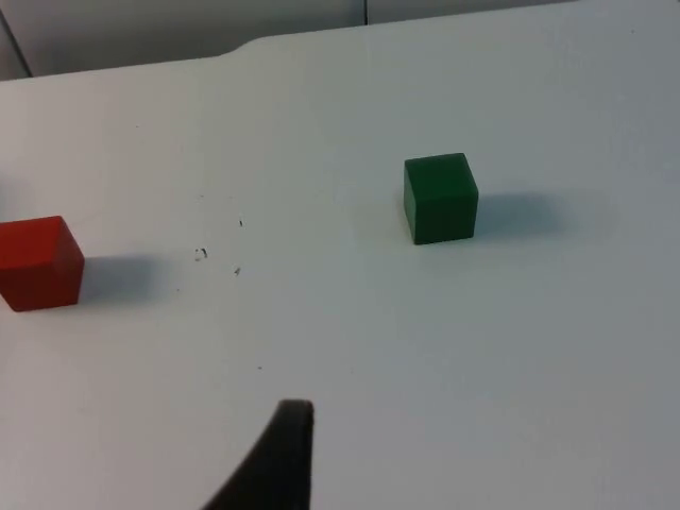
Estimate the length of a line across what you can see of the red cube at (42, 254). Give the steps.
Physical size ≈ 6.9 cm
Edges: (42, 218), (42, 308)
Size in pixels = 308 - 218 = 90 px
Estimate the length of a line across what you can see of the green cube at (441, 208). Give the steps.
Physical size ≈ 6.7 cm
Edges: (435, 157), (446, 240)
Size in pixels = √((446 - 435)² + (240 - 157)²) = 84 px
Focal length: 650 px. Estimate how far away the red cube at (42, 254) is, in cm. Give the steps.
Distance = focal length · physical size / size in pixels = 650 · 6.9 / 90 = 49.8 cm
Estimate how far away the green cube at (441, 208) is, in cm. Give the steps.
Distance = focal length · physical size / size in pixels = 650 · 6.7 / 84 = 51.8 cm
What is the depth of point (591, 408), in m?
0.420
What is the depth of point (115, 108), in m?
0.676
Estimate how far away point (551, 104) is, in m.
0.630
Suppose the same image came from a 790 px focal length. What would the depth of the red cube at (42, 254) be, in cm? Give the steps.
Distance = focal length · physical size / size in pixels = 790 · 6.9 / 90 = 60.6 cm
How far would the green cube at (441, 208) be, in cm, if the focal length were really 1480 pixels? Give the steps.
Distance = focal length · physical size / size in pixels = 1480 · 6.7 / 84 = 118.0 cm
